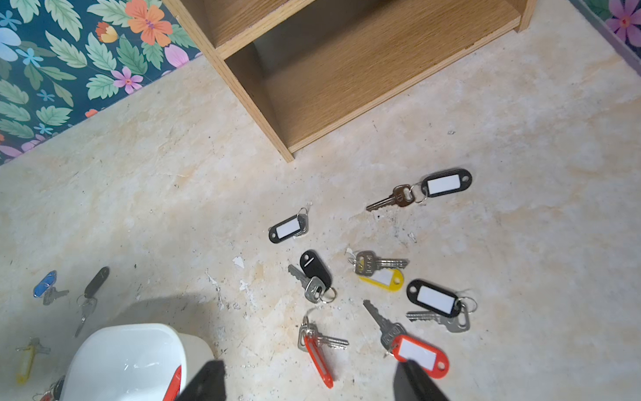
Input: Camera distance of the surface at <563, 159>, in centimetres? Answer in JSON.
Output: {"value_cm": 29.7}
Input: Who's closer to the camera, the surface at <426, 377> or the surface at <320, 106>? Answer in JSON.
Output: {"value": "surface at <426, 377>"}
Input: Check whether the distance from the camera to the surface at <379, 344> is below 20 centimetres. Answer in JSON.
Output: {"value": false}
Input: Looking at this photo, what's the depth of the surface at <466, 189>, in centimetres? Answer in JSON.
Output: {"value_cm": 31.1}
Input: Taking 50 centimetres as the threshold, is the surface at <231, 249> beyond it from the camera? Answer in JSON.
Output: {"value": false}
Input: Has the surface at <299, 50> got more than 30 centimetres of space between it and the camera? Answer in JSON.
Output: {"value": true}
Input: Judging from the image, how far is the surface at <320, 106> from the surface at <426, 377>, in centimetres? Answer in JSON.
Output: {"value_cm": 35.3}
